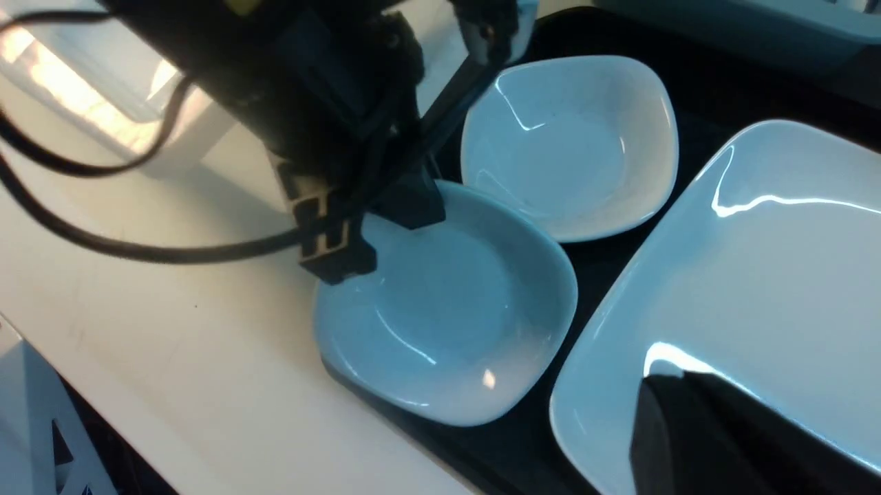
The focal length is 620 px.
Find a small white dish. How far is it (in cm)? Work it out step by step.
Location: (570, 138)
Edges: (461, 152), (677, 146)
Size in pixels = √((677 − 461)² + (152 − 146)²) = 216 px
Real size ≈ 13.1 cm
Depth = focal length × real size ÷ size in pixels = 620 × 13.1 ÷ 216 = 37.6 cm
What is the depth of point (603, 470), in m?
0.327
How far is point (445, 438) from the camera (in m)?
0.355
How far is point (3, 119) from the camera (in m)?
0.553
